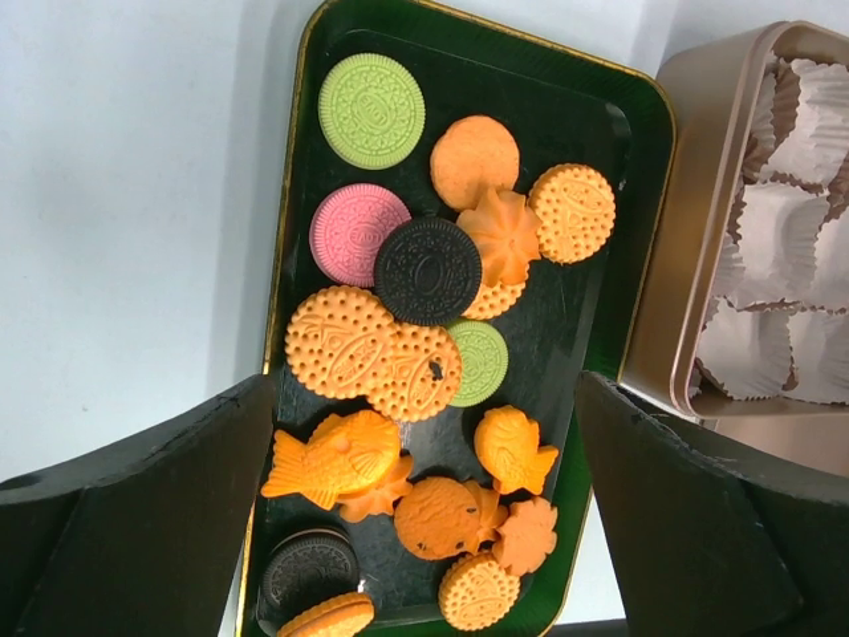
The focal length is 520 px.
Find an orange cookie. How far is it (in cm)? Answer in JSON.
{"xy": [475, 155], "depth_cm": 23.1}
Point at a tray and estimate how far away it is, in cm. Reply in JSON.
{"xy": [573, 106], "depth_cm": 25.2}
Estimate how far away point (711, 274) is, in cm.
23.4
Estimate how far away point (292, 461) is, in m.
0.227
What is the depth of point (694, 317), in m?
0.241
